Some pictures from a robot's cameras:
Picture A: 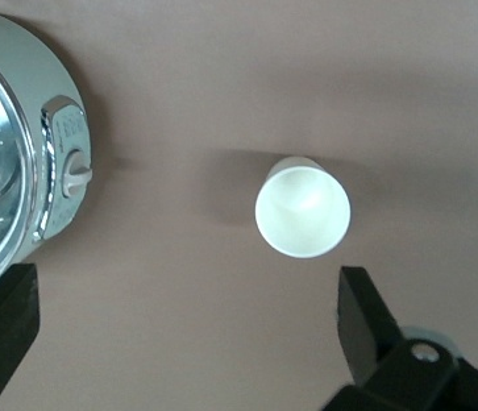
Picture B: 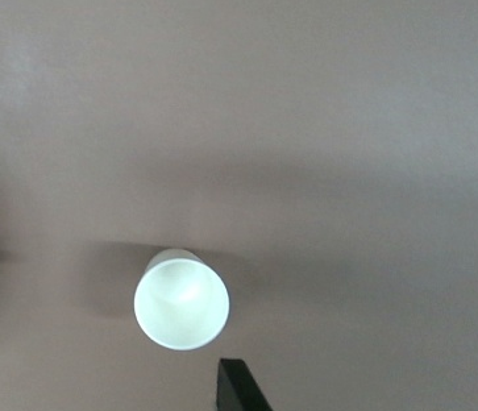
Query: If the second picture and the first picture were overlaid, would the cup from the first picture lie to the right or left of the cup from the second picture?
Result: right
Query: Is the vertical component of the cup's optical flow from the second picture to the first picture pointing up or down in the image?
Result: up
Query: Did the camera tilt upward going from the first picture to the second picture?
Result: yes
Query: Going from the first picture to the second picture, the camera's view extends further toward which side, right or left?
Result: right
